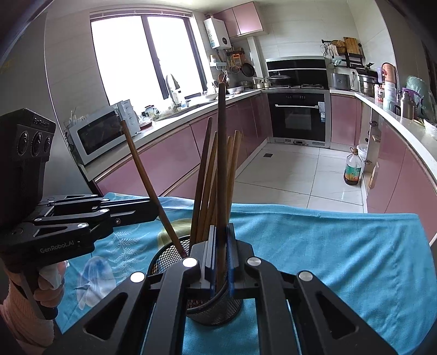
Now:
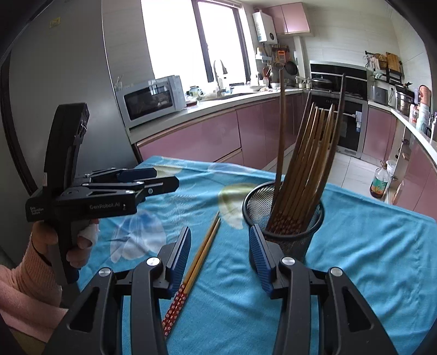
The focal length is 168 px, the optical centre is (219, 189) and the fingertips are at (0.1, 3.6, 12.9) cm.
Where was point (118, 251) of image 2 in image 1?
[83, 299]
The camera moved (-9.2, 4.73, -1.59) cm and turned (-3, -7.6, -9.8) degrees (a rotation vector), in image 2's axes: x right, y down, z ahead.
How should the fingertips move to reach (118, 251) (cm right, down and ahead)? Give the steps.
Match in image 1: (83, 299)
Lens distortion: too large to triangulate
Depth by eye ≈ 26.4 cm
Right of the camera ≈ -19.3 cm
Down from the camera ≈ 12.0 cm
From the fingertips = (right, down, depth) - fingertips = (-19.3, 12.0, 26.4) - (0.1, 3.6, 12.9) = (-19.4, 8.4, 13.5) cm
Between the fingers? no
